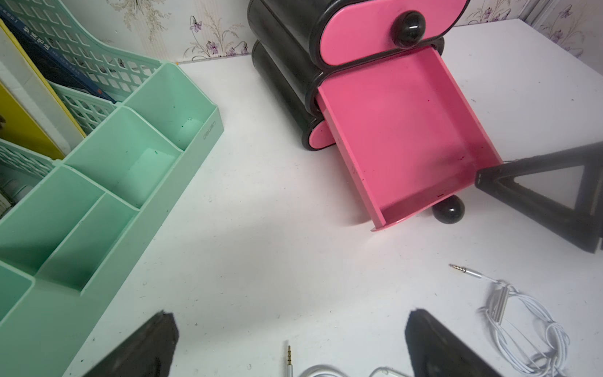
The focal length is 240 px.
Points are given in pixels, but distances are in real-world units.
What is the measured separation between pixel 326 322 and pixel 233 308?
0.307 ft

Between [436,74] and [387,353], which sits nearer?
[387,353]

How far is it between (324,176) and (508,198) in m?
0.189

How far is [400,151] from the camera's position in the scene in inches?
11.29

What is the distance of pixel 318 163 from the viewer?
34.3 centimetres

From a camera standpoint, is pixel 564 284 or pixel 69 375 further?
pixel 564 284

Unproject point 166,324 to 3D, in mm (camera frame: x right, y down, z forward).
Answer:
(-50, 47, 89)

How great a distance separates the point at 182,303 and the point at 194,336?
3.3 cm

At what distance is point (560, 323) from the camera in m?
0.259

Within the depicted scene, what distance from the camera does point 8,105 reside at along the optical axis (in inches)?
9.38

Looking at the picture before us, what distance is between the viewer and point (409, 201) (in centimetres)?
27.2

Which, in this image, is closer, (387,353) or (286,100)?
(387,353)

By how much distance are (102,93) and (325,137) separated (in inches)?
12.58

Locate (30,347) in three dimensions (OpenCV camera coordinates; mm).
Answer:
(-198, 109, 173)

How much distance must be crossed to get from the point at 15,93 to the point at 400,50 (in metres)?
0.395

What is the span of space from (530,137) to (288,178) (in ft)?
1.257

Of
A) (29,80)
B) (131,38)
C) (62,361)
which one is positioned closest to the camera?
(62,361)

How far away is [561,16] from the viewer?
586mm

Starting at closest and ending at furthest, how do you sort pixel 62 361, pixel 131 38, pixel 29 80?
1. pixel 62 361
2. pixel 29 80
3. pixel 131 38

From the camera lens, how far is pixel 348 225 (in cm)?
30.0

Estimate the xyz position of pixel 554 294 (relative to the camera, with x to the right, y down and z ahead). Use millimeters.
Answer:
(270, 106, 275)

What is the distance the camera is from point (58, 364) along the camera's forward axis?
7.85 inches

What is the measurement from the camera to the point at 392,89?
30.3cm
